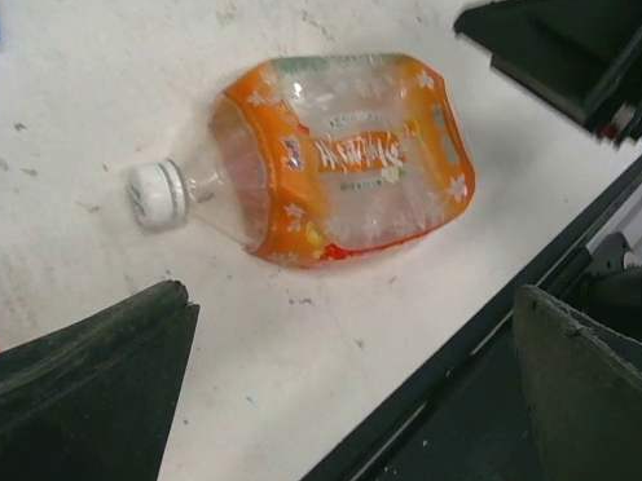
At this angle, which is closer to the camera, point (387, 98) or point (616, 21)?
point (616, 21)

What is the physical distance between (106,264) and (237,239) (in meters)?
0.069

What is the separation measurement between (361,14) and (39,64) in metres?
0.227

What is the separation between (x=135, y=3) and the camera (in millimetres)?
320

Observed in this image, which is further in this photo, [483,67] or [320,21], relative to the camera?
[483,67]

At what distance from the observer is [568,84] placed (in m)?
0.241

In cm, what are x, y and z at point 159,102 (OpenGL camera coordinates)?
(-8.7, 7.5, -31.2)

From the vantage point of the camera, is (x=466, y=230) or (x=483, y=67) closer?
(x=466, y=230)

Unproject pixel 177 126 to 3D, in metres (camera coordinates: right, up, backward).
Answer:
(-0.078, 0.063, -0.315)

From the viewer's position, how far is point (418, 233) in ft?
1.060

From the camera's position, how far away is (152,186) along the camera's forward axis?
0.893ft

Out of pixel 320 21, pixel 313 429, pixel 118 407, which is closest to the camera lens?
pixel 118 407

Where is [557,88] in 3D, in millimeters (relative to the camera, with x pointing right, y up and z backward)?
(107, 69, -243)

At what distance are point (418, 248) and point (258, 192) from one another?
143 millimetres

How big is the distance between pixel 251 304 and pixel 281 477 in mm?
92

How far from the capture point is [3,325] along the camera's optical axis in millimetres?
250

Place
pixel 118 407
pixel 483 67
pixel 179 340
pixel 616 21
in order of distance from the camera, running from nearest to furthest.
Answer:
pixel 118 407 → pixel 179 340 → pixel 616 21 → pixel 483 67

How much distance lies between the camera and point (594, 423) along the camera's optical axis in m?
0.090

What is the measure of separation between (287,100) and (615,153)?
1.413 ft

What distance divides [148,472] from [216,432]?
0.549 feet

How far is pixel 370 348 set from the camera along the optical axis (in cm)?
34.5

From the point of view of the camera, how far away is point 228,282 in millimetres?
307

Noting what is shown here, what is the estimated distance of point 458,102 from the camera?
44.9 centimetres
